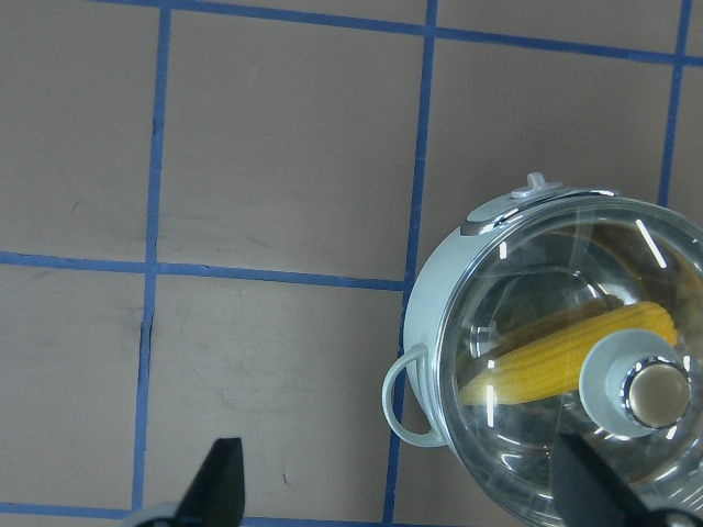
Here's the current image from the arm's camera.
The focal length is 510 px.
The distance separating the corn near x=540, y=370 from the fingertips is 27.7 centimeters.
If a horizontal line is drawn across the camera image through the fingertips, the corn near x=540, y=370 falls above it.
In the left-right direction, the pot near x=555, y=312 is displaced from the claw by 16.4 centimeters right.
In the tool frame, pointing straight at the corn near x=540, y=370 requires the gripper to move down.
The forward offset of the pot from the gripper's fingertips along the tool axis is 28.5 centimeters.
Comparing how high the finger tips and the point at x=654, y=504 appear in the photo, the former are higher.
